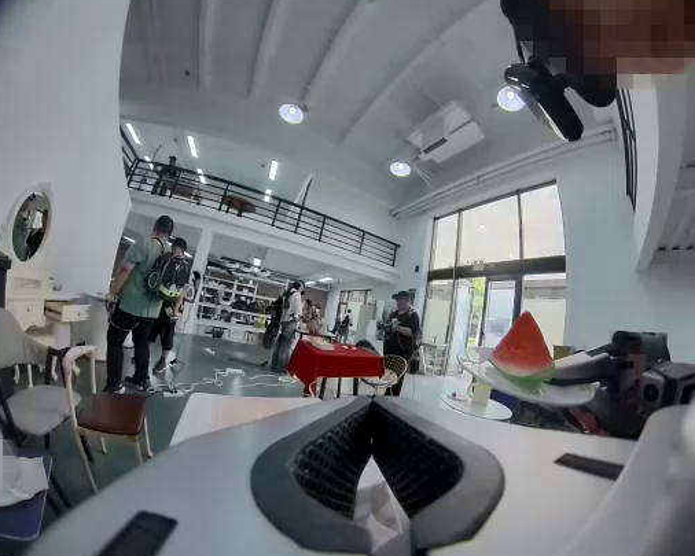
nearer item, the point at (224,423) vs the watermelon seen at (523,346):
watermelon seen at (523,346)
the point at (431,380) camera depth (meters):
3.85
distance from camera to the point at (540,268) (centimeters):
304
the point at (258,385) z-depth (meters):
2.43
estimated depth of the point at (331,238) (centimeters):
577
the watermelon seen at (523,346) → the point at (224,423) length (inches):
36
